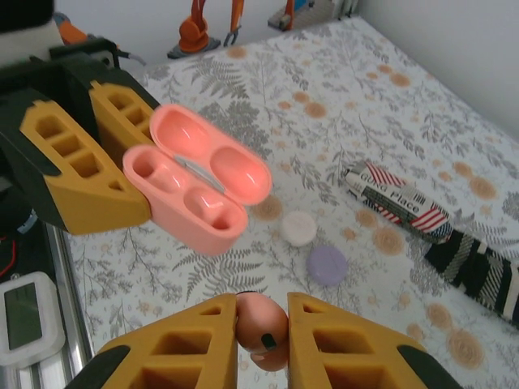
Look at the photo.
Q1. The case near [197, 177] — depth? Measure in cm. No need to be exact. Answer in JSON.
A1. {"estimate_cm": 14}

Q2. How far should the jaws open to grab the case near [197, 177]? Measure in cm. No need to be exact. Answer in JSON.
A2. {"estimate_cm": 6}

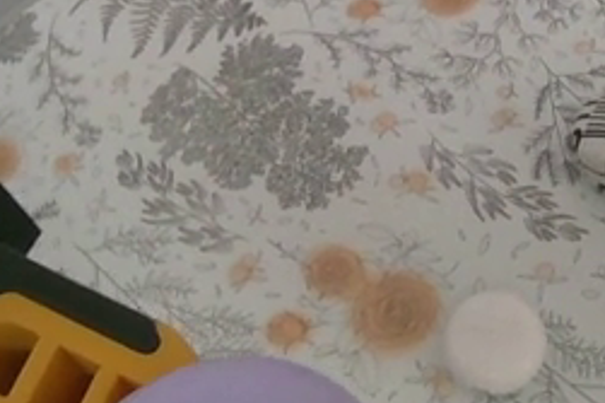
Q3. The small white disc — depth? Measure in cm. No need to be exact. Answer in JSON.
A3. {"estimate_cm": 45}

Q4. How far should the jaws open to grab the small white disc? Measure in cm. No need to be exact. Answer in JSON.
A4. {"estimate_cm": 5}

